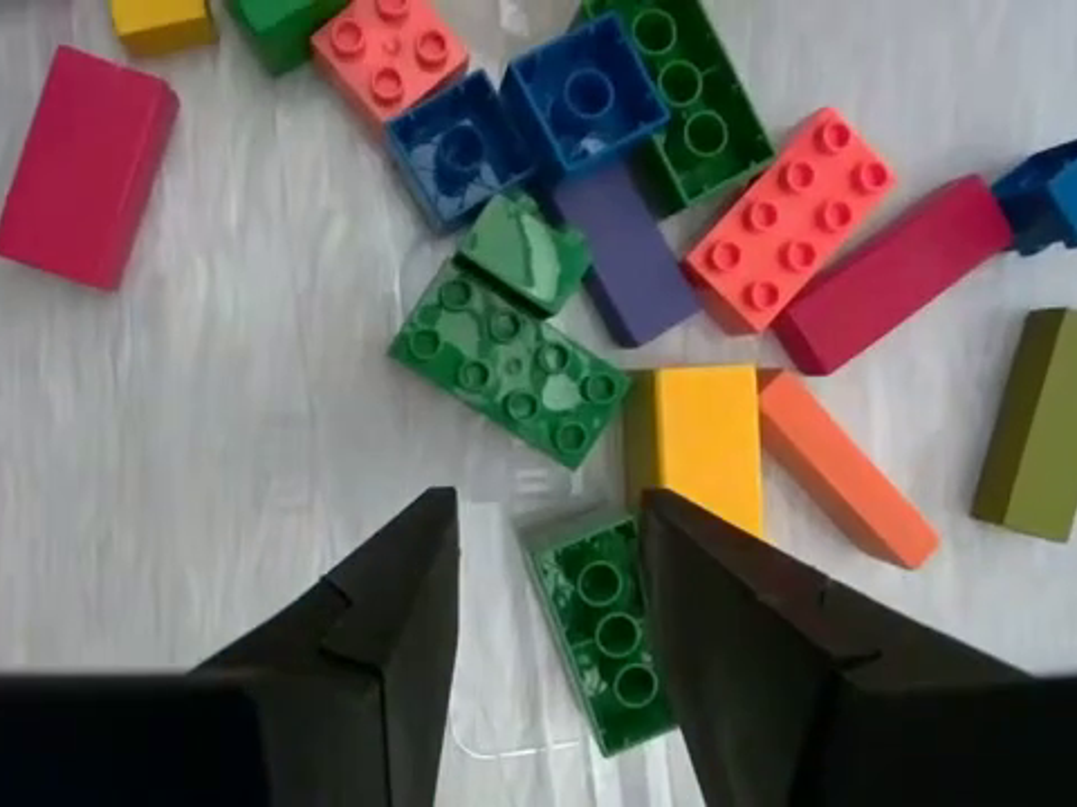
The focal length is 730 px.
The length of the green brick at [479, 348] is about 63 mm.
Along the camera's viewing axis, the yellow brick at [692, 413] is 199 mm out.
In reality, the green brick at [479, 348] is 29 mm wide.
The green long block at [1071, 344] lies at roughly 228 mm from the camera.
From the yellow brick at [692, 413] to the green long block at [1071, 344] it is 134 mm.
